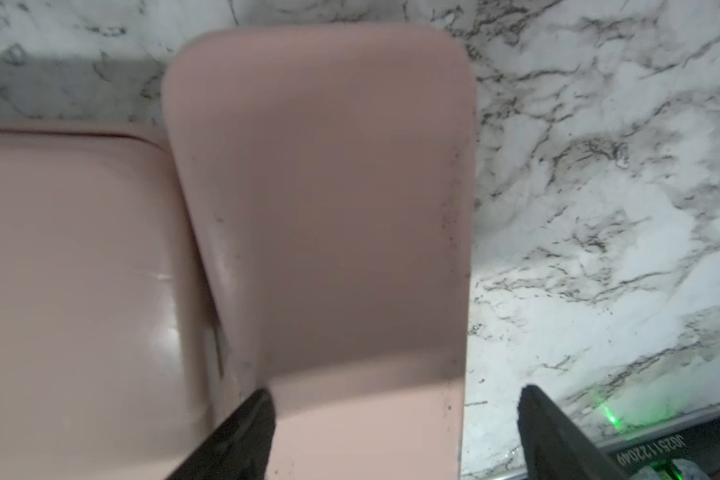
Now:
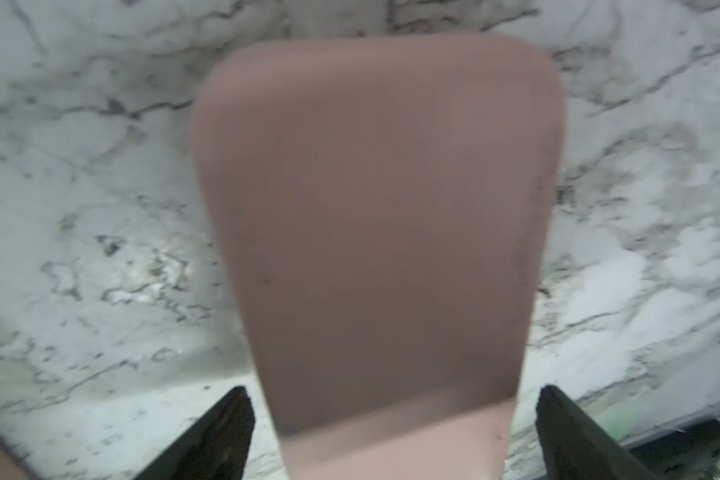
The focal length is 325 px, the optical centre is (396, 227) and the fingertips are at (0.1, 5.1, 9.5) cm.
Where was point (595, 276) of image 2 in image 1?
[646, 232]
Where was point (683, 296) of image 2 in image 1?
out of view
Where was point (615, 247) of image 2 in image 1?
[665, 204]
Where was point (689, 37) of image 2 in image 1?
out of view
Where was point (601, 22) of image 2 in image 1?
out of view
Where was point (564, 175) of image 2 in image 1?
[619, 133]
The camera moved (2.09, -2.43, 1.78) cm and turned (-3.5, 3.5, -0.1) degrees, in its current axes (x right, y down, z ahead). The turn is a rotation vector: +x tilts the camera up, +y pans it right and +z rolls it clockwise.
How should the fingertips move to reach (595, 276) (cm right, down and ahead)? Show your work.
Match in image 1: (646, 232)
Lens distortion: small
Without the rotation = (646, 232) rotated by (3.5, -3.5, 0.1) degrees = (616, 213)
Shift in y = 213 - 276 = -63 px
Pixels from centre = 213 - 227 = -14 px
Depth = (focal length * move down - pixels from centre * move ahead) / shift = (325 * (-2.43) - (-14) * 1.78) / (-63) = (-789.75 - (-24.92)) / (-63) = -764.83 / (-63) = 12.1 cm
Right of the camera = (x - centre x) * depth / focal length = (595 - 396) * 12.1 / 325 = 7.4 cm
Down from the camera = (y - centre y) * depth / focal length = (276 - 227) * 12.1 / 325 = 1.8 cm
From the fingertips = (right, down, depth) - fingertips = (7.4, 1.8, 12.1) - (0.1, 5.1, 9.5) = (7.3, -3.3, 2.6) cm
Between the fingers? no
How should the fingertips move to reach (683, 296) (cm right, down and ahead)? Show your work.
Match in image 1: out of view, so can't triangulate
Depth: about 14.9 cm
Right of the camera: about 13.2 cm
Down from the camera: about 3.0 cm
From the fingertips = (right, down, depth) - fingertips = (13.2, 3.0, 14.9) - (0.1, 5.1, 9.5) = (13.1, -2.1, 5.4) cm
Between the fingers? no
